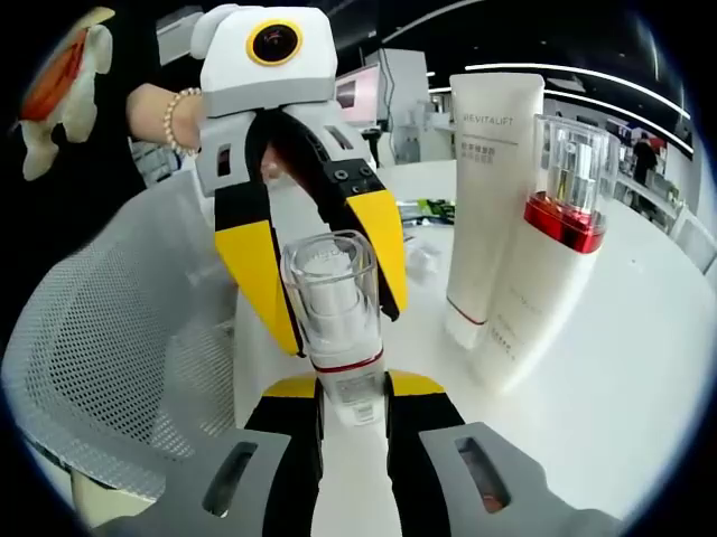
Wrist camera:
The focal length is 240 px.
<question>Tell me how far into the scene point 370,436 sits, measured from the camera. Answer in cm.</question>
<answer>12.4</answer>
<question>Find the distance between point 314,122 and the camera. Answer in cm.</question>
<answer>11.2</answer>
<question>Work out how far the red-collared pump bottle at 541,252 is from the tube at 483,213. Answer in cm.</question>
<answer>4.6</answer>
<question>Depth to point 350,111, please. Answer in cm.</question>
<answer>77.4</answer>
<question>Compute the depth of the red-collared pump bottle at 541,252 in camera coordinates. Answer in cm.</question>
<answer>7.6</answer>
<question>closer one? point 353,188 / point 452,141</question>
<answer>point 353,188</answer>
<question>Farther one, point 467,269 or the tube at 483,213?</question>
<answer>point 467,269</answer>
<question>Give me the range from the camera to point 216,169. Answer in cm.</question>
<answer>8.9</answer>
